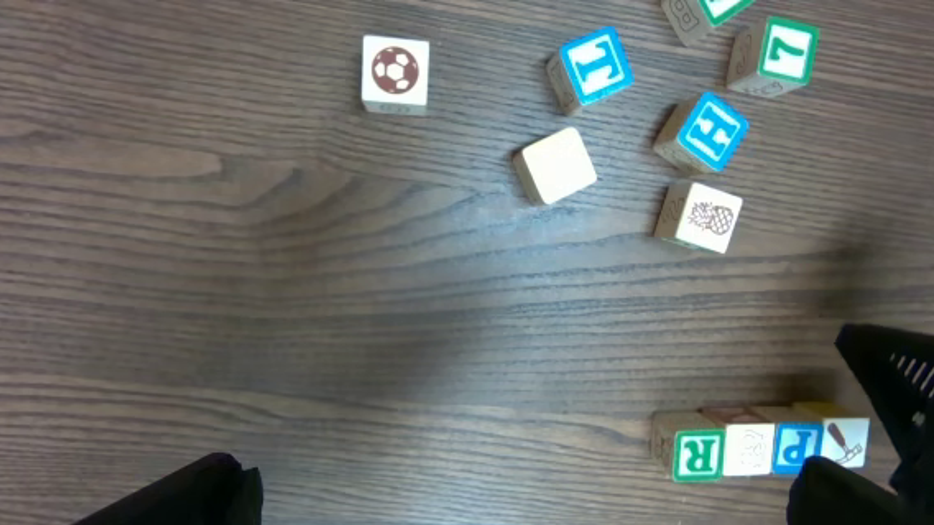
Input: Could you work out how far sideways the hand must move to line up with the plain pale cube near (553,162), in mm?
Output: right 24
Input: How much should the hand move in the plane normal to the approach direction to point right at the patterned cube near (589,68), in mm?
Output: right 41 / up 58
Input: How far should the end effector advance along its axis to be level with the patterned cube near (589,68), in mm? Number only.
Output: 213
